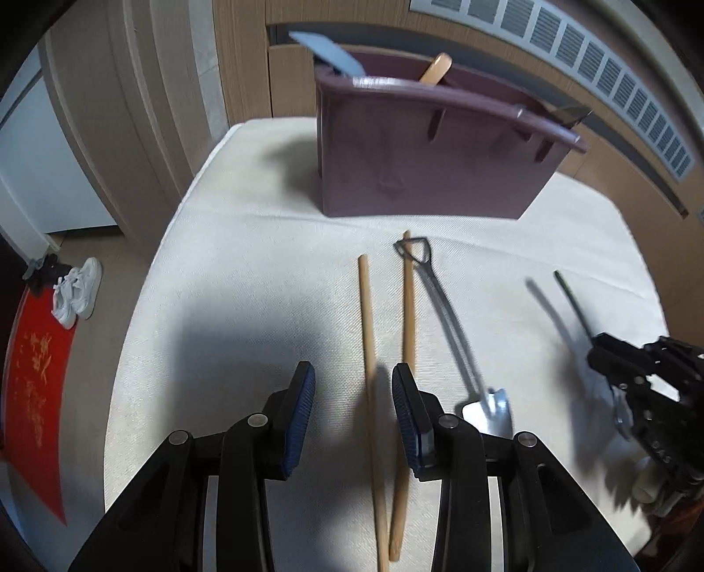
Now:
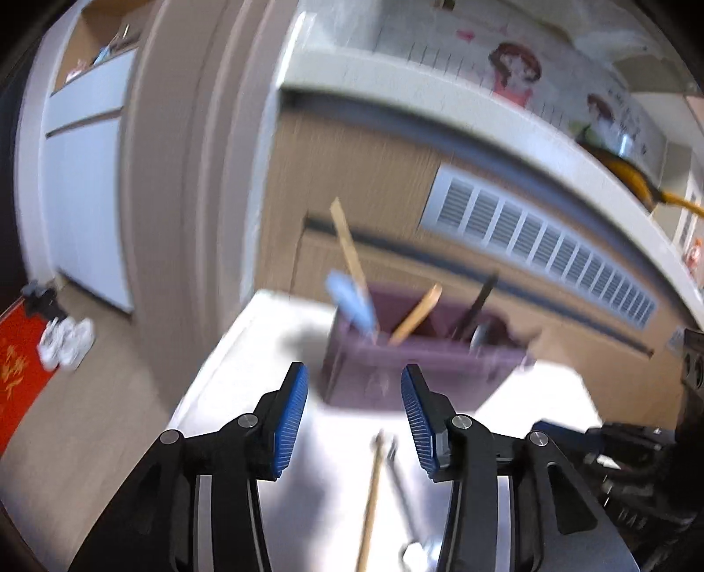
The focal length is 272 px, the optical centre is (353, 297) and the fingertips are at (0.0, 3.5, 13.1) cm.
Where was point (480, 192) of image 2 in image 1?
out of view
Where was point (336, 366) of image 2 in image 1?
[324, 134]
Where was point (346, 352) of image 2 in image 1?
[333, 94]
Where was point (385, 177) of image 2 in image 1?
out of view
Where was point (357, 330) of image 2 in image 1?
[344, 74]
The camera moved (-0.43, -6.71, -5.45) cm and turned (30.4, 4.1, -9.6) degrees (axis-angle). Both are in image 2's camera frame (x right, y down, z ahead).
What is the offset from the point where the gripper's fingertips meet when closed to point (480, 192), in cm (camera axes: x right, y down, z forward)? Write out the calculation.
Match in image 1: out of view, so can't triangulate
Depth ≈ 28.2 cm
Right of the camera ≈ 15.2 cm
Down from the camera ≈ -12.6 cm
Offset = (right, down, depth) - fingertips = (15.2, -12.6, 28.2) - (0.0, 3.5, 13.1) = (15.2, -16.1, 15.1) cm
Would the fingertips close on that exact spot? no
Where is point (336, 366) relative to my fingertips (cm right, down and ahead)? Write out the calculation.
Match in image 1: (324, 134)
Lens distortion: too large to triangulate
Depth ≈ 20.5 cm
Right of the camera = (x - centre x) × depth / focal length = (336 - 353) × 20.5 / 272 = -1.3 cm
Down from the camera = (y - centre y) × depth / focal length = (366 - 297) × 20.5 / 272 = 5.2 cm
Offset = (right, down, depth) - fingertips = (-1.3, 5.2, 20.5) - (0.0, 3.5, 13.1) = (-1.3, 1.7, 7.4) cm
Would the fingertips close on that exact spot? no
